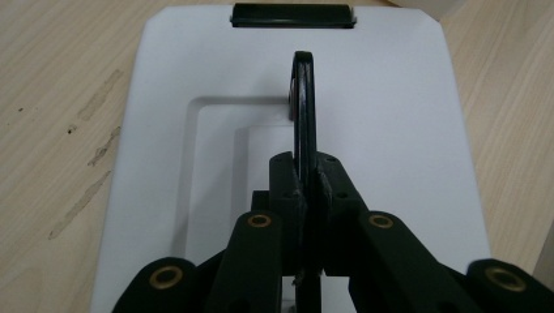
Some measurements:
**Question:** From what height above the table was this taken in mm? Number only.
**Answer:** 176

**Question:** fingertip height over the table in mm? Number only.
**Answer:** 64

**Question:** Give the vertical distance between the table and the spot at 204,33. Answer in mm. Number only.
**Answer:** 28

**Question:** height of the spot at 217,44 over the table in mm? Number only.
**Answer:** 28

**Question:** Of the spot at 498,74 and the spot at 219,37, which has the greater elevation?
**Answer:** spot at 219,37

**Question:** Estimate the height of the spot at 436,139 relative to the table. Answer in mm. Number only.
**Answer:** 26

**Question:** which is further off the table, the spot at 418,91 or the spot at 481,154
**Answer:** spot at 418,91

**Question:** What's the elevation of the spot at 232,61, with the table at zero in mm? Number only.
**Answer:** 27

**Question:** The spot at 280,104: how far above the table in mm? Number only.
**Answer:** 24

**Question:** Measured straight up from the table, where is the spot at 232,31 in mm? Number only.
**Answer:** 28

